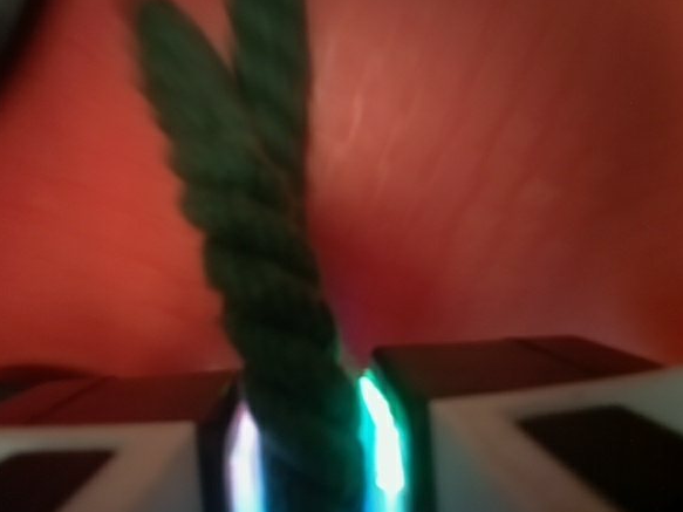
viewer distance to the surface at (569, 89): 8.2cm.
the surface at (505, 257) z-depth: 8.6cm.
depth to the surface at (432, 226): 8.5cm.
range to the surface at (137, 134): 8.1cm.
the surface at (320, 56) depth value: 8.0cm.
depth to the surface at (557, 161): 8.4cm.
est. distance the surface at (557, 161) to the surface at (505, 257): 2.3cm.
